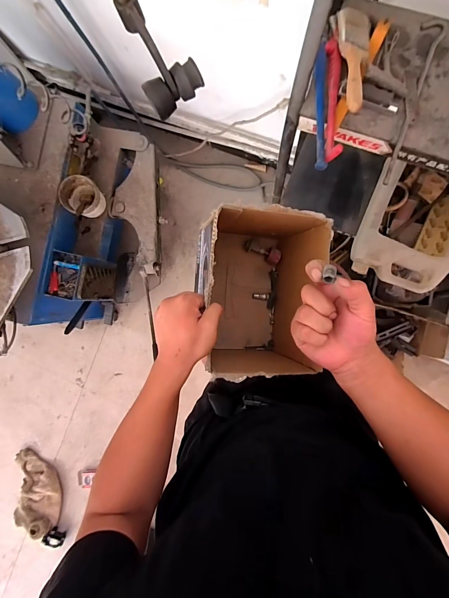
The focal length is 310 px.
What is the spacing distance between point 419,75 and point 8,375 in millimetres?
1813

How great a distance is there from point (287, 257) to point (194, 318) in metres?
0.294

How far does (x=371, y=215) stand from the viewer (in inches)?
29.35

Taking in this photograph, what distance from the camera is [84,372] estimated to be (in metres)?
1.433

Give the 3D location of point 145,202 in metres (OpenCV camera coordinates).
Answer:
(-0.285, -0.349, 1.106)

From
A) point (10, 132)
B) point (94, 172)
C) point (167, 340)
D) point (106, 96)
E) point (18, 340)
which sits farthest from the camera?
point (18, 340)

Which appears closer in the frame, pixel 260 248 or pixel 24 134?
pixel 260 248

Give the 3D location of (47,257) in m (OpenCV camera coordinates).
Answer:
(-0.570, -0.135, 0.992)

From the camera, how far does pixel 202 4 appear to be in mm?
917

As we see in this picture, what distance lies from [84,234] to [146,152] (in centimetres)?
36.5

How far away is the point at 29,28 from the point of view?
1.098m

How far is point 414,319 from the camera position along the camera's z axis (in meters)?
1.197

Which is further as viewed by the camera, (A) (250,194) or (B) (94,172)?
(A) (250,194)

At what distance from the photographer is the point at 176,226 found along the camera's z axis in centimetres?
141.1

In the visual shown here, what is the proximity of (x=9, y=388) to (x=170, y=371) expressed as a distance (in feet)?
4.822

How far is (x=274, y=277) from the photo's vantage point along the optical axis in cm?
66.1

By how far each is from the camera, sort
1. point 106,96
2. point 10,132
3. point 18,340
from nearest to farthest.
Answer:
point 10,132, point 106,96, point 18,340

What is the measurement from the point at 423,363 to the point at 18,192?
1.629 meters

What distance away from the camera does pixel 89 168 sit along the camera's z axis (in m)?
1.068

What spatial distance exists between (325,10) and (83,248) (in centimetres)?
96.7

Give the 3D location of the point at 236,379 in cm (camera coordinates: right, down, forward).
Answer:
(1.7, 12.1, 45.9)

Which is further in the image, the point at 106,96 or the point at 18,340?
the point at 18,340

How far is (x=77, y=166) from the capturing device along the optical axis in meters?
1.022
